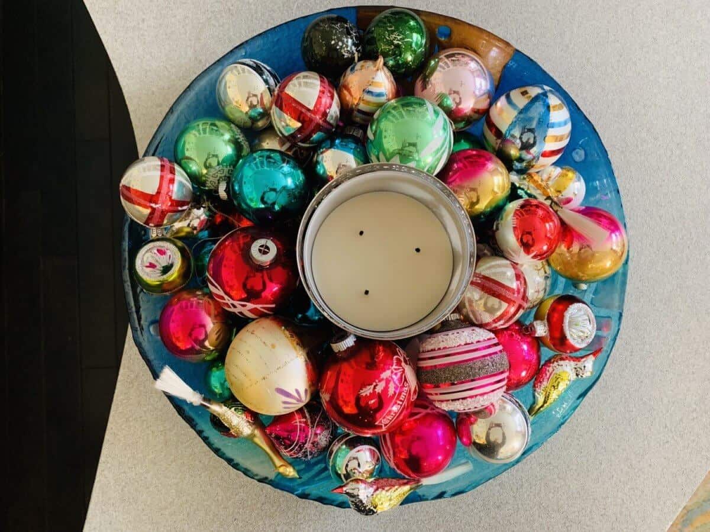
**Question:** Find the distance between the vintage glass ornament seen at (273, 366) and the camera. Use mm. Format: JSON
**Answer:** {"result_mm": 521}

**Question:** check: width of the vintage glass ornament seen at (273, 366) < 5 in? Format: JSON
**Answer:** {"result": true}

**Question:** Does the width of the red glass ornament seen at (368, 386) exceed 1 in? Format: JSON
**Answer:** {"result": true}

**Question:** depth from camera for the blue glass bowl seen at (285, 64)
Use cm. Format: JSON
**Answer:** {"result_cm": 61.8}

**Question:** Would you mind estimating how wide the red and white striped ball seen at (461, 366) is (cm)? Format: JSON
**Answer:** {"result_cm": 6.6}

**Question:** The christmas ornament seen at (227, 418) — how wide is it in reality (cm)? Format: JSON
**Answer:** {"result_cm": 2.5}

